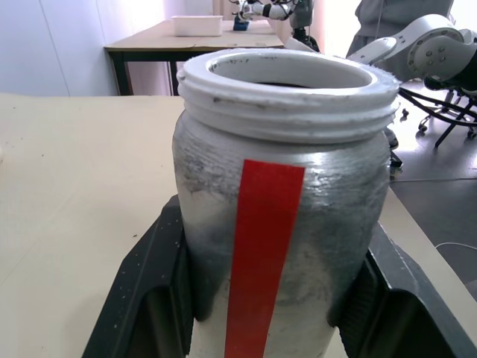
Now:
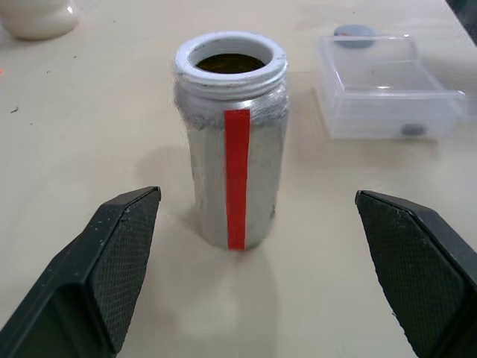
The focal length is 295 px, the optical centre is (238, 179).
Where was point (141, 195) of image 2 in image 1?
on the gripper
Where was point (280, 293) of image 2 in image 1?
out of view
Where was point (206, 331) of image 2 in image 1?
out of view
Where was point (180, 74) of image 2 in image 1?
moved
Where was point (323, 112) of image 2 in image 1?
hidden
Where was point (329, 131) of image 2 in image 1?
hidden
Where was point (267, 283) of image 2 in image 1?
out of view
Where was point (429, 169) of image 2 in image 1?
hidden
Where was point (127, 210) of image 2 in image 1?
on the gripper
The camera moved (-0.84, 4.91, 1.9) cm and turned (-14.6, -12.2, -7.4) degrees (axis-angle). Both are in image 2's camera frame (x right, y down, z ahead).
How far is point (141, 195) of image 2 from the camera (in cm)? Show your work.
In image 1: it moves with the camera, so can't triangulate
Depth by eye ≈ 9.0 cm
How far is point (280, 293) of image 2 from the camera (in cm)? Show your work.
In image 1: out of view, so can't triangulate
Depth by eye ≈ 15.3 cm
